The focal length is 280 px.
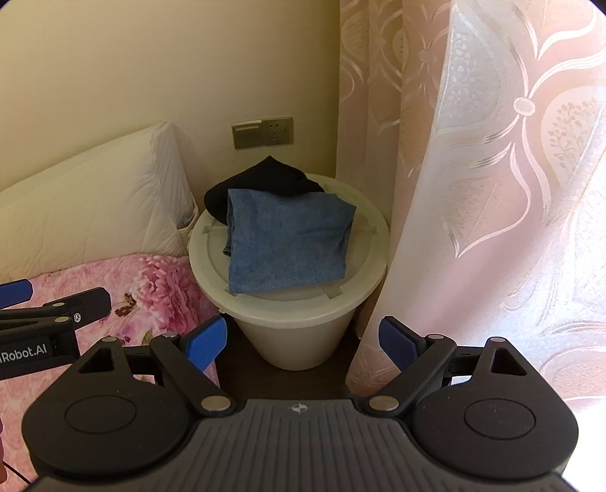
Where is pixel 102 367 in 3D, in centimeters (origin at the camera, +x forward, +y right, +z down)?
(7.3, -6.6, 3.5)

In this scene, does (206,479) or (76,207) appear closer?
(206,479)

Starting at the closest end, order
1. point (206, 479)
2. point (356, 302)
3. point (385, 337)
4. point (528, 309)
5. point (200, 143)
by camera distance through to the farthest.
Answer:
point (206, 479) < point (385, 337) < point (528, 309) < point (356, 302) < point (200, 143)

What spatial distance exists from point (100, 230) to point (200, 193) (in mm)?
334

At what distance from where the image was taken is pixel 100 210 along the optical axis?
623 mm

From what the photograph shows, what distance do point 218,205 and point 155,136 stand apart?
25.2cm

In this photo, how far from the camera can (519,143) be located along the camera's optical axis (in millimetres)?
199

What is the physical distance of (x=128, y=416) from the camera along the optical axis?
48 mm

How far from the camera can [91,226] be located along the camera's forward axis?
25.03 inches

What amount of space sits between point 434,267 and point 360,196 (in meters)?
0.416

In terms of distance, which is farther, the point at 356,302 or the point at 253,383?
the point at 253,383

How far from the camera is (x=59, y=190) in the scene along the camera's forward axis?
22.22 inches

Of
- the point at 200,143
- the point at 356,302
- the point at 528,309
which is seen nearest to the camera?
the point at 528,309

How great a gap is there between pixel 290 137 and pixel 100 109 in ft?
1.940

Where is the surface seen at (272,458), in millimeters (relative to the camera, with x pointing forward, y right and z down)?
(43, -5, 36)

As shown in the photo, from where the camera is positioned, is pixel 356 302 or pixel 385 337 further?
pixel 356 302

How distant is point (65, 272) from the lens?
59.6 centimetres

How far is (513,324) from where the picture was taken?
13.60 inches

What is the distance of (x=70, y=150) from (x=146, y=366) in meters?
0.962

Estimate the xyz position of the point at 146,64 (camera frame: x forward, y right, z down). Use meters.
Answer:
(0.554, -0.416, -0.535)

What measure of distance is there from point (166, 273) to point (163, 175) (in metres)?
0.255

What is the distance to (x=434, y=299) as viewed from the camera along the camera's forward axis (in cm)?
40.5

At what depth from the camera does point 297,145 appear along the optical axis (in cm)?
79.9
